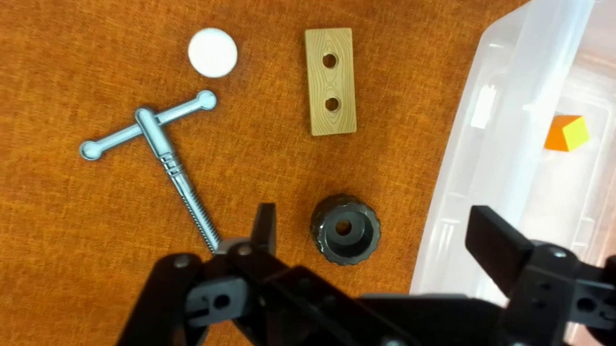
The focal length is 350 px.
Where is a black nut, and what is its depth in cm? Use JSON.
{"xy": [358, 229], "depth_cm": 31.4}
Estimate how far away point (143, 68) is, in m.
0.27
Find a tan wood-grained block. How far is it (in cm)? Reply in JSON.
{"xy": [331, 81], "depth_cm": 28.8}
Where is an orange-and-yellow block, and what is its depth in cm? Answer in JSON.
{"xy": [568, 133], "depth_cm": 31.1}
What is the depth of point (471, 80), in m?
0.32
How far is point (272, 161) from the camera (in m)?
0.30
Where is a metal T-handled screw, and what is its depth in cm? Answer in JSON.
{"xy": [175, 168], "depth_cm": 27.3}
